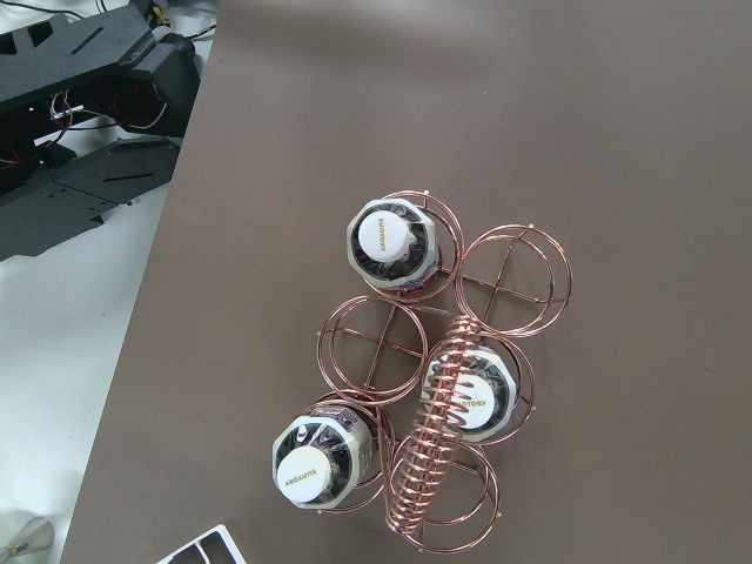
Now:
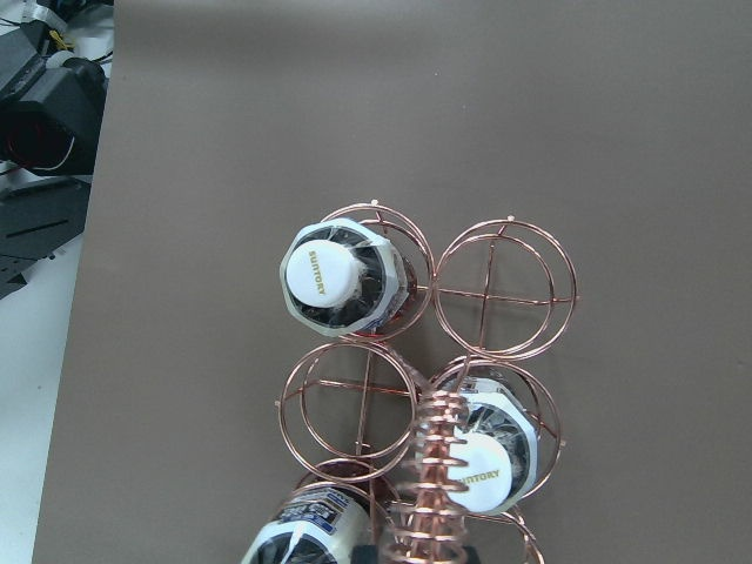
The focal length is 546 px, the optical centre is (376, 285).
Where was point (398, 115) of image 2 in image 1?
[447, 124]
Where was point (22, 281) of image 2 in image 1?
[100, 221]
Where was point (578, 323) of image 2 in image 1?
[573, 319]
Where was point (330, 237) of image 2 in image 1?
[392, 211]
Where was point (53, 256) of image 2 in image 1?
[130, 203]
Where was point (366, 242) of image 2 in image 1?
[417, 220]
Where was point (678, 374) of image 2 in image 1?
[651, 373]
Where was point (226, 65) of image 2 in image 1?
[307, 61]
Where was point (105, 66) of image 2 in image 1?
[196, 44]
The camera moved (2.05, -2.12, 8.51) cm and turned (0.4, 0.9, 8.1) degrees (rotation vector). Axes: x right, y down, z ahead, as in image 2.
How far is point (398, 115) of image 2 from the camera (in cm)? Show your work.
In image 1: (447, 124)
Lens distortion: small
With the camera's turn undone = (447, 124) rotated by (-0.4, -0.9, -8.1) degrees = (415, 121)
Shift in x = 415 - 398 = 17 px
Pixels from centre = 415 - 376 = 39 px
Depth = (focal length · move right - pixels from centre · move ahead) / shift = (546 · 2.05 - 39 · 8.51) / 17 = (1119.3 - 331.89) / 17 = 787.41 / 17 = 46.3 cm
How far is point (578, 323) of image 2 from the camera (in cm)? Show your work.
In image 1: (573, 319)
Lens distortion: small
With the camera's turn undone = (573, 319) rotated by (-0.4, -0.9, -8.1) degrees = (567, 295)
Shift in y = 295 - 323 = -28 px
Pixels from centre = 295 - 285 = 10 px
Depth = (focal length · move down - pixels from centre · move ahead) / shift = (546 · (-2.12) - 10 · 8.51) / (-28) = (-1157.52 - 85.1) / (-28) = -1242.62 / (-28) = 44.4 cm
